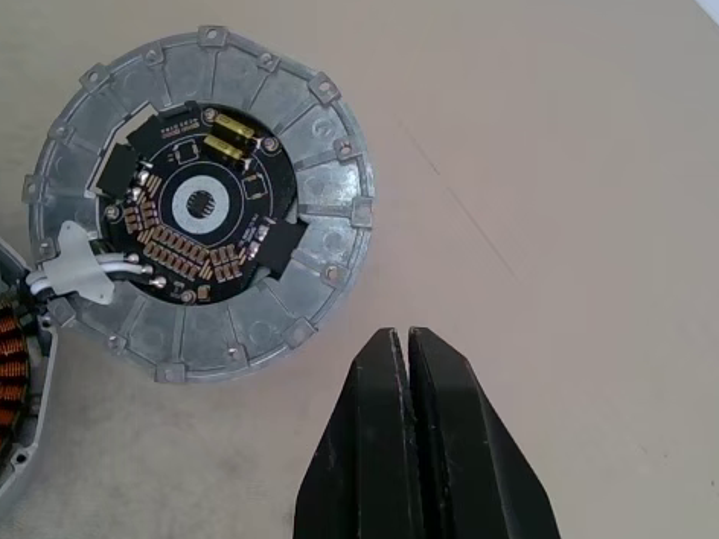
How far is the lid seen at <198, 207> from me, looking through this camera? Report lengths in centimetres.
About 14.8 cm from the camera.
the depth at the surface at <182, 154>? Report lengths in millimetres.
Maybe 150 mm.
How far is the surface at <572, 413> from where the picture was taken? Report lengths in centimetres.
That's 24.3 cm.
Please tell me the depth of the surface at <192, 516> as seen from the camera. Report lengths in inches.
Around 6.9 in.
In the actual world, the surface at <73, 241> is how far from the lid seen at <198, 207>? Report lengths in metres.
It comes to 0.031 m.
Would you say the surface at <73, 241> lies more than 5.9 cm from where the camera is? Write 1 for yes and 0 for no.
1
